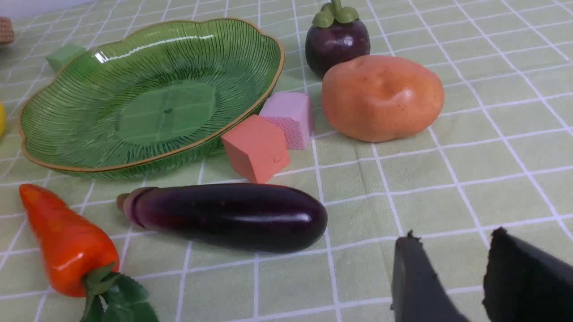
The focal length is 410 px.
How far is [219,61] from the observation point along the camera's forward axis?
457mm

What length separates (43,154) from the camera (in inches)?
13.67

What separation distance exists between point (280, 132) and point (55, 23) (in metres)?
0.566

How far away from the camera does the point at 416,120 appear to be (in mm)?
300

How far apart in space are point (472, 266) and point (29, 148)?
0.350 metres

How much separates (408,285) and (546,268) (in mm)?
31

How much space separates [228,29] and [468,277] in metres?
0.355

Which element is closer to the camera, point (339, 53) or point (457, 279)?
point (457, 279)

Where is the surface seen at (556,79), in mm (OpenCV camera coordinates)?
(225, -77, 351)

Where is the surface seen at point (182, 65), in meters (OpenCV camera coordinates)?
(-0.129, -0.117, 0.466)

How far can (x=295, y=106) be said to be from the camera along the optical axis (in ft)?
1.074

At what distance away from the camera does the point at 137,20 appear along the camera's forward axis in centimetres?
61.3

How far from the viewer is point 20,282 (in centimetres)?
28.6

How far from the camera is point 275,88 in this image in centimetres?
41.3

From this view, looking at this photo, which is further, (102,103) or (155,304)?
(102,103)

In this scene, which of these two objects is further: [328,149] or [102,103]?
[102,103]

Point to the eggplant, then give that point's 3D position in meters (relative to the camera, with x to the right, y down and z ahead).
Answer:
[232,217], at (-0.038, 0.030, 0.248)

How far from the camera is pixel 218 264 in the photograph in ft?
0.883
